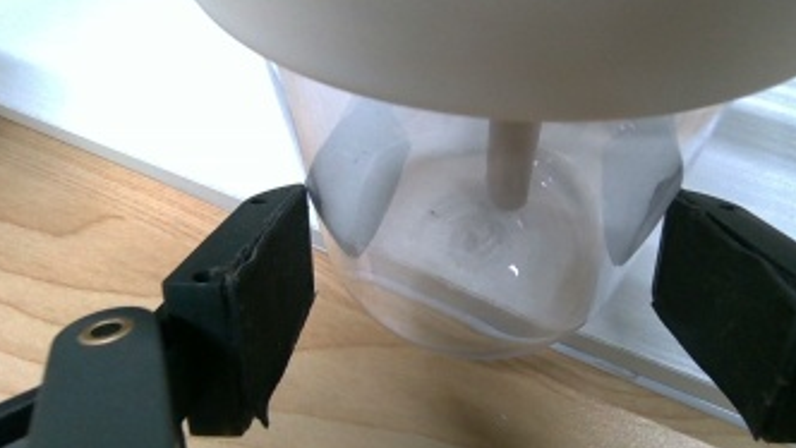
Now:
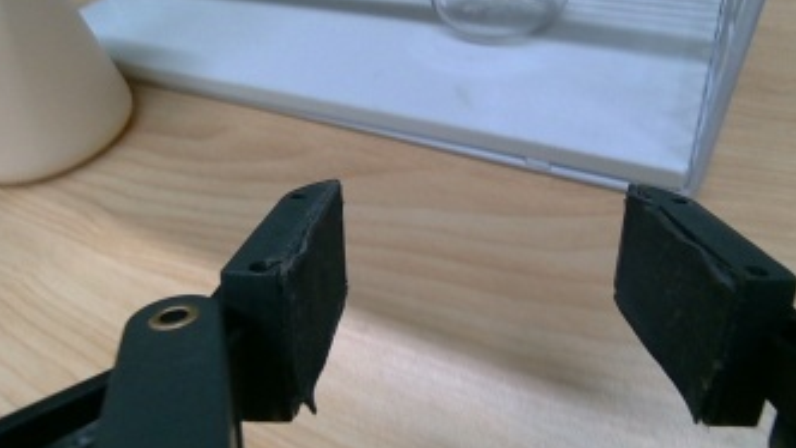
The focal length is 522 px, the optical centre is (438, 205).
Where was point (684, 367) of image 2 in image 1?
on the gripper
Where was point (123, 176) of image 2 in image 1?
out of view
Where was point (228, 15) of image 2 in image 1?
[119, 3]
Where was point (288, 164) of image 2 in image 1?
hidden
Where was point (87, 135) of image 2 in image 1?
out of view
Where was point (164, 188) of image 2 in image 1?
out of view
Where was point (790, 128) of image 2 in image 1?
out of view
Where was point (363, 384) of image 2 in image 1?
out of view
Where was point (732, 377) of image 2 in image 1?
on the gripper
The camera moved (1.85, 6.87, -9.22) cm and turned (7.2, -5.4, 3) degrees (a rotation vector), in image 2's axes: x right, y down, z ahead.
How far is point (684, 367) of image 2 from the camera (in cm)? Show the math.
Match in image 1: it moves with the camera, so can't triangulate
Estimated depth ≈ 8.5 cm
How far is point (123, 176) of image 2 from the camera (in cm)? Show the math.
Match in image 1: out of view, so can't triangulate
Estimated depth ≈ 24.8 cm
